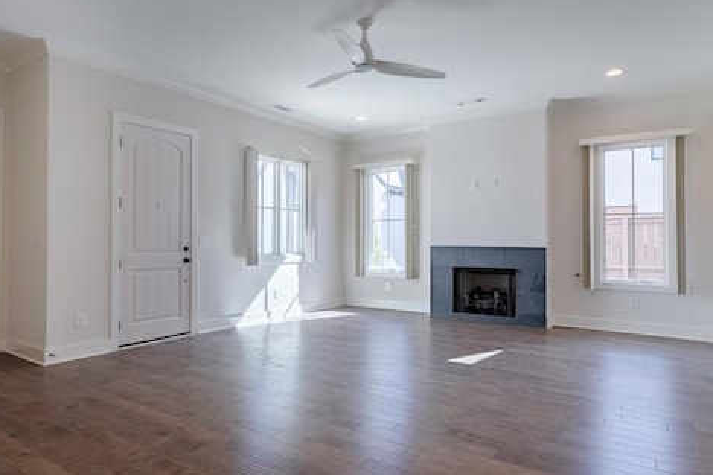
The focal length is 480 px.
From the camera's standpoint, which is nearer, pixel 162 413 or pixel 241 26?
pixel 162 413

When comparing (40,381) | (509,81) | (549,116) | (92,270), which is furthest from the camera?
(549,116)

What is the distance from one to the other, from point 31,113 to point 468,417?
4476 millimetres

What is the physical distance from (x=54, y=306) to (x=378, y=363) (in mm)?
2883

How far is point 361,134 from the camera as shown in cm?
766

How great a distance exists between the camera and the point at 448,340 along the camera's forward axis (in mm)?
5239

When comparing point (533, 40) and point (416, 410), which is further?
point (533, 40)

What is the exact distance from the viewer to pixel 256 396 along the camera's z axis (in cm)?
331

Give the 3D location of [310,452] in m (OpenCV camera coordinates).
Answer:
(-0.24, 1.10, 2.45)

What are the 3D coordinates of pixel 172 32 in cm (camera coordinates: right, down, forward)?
(-152, -169, 388)

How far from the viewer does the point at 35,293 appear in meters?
4.16

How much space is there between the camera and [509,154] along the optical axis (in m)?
6.30

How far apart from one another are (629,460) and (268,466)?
5.80ft

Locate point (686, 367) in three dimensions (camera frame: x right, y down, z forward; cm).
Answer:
(278, 110, 421)

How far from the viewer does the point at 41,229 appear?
411 cm

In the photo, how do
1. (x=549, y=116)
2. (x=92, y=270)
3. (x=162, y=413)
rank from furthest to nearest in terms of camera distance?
1. (x=549, y=116)
2. (x=92, y=270)
3. (x=162, y=413)

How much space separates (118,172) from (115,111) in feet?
1.95

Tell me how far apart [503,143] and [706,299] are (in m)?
2.83

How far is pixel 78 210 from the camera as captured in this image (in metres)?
4.29

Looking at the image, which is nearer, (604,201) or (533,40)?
(533,40)

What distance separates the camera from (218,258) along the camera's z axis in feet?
18.7

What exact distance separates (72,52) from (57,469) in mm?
3568

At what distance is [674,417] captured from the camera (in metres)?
3.03
